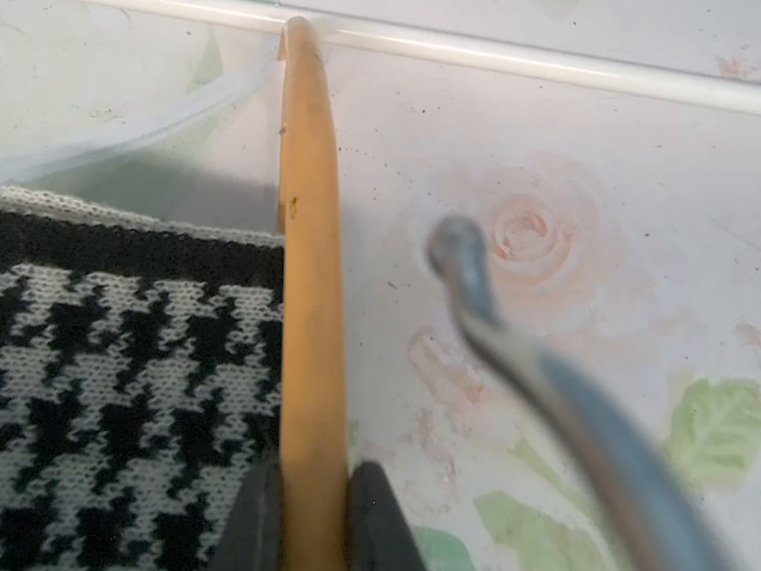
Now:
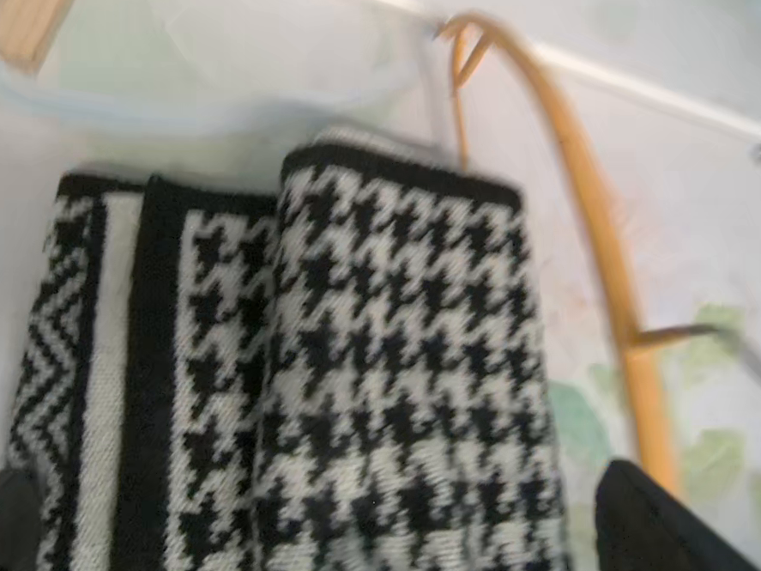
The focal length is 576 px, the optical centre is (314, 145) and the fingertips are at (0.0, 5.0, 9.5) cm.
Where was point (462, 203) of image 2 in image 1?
[197, 280]
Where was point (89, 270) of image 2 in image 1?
out of view
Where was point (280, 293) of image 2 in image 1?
out of view
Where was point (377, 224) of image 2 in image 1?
[25, 328]
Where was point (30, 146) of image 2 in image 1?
out of view
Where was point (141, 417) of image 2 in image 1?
out of view
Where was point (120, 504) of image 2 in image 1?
out of view
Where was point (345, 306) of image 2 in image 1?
out of view
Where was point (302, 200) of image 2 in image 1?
out of view
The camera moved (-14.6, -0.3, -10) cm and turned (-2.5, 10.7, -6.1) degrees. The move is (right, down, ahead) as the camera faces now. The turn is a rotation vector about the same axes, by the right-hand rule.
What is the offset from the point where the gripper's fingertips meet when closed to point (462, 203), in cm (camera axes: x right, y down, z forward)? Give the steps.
Match in image 1: (197, 280)
Lens distortion: small
Corrected for the turn = (197, 280) rotated by (2.5, -10.7, 6.1) degrees = (68, 241)
Shift in x = 68 - 462 = -394 px
Pixels from centre = 68 - 314 = -246 px
Depth = (focal length * move right - pixels from centre * move ahead) / shift = (576 * (-14.6) - (-246) * (-10)) / (-394) = (-8409.6 - 2460) / (-394) = -10869.6 / (-394) = 27.6 cm
Right of the camera ≈ 7.1 cm
Down from the camera ≈ 2.6 cm
Offset = (right, down, depth) - fingertips = (7.1, 2.6, 27.6) - (0.0, 5.0, 9.5) = (7.1, -2.4, 18.1) cm
If I closed now, would that point be between the fingertips? no
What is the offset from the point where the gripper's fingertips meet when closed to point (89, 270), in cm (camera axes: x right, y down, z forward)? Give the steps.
Match in image 1: out of view, so can't triangulate
Depth by eye ≈ 25.0 cm
Right of the camera ≈ -9.7 cm
Down from the camera ≈ 5.0 cm
Offset = (right, down, depth) - fingertips = (-9.7, 5.0, 25.0) - (0.0, 5.0, 9.5) = (-9.7, 0.0, 15.5) cm
If I closed now, would that point be between the fingertips? no
